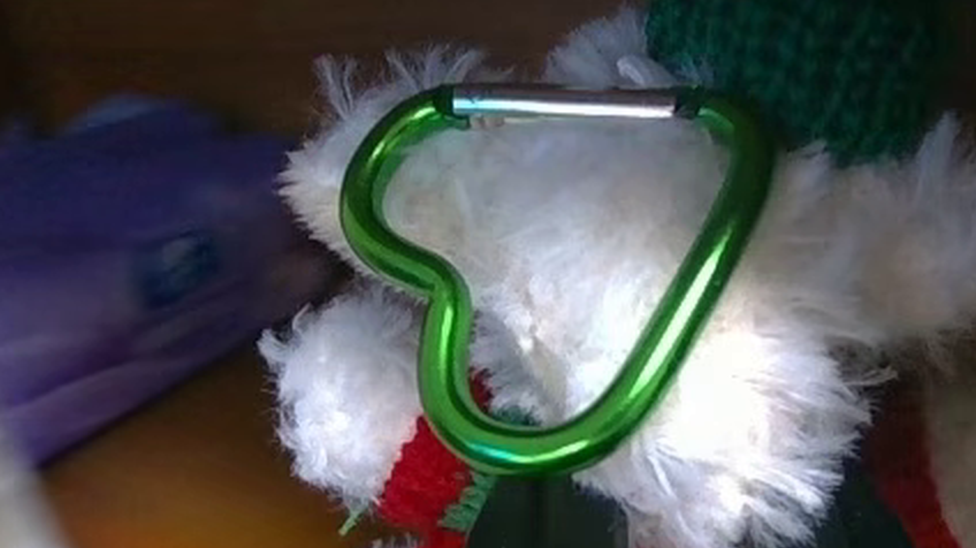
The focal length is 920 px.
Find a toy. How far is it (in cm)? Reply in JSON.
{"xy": [896, 231], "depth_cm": 8.1}
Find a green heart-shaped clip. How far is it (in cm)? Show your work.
Pixel: (489, 443)
Endpoints: (550, 469), (560, 90)
Size in the image = √((560 − 550)² + (469 − 90)²) = 379 px
Actual size ≈ 3.4 cm
Distance = focal length × actual size ÷ size in the image = 920 × 3.4 ÷ 379 = 8.3 cm
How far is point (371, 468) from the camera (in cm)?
9.4
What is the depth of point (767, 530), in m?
0.076
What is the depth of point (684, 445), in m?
0.076
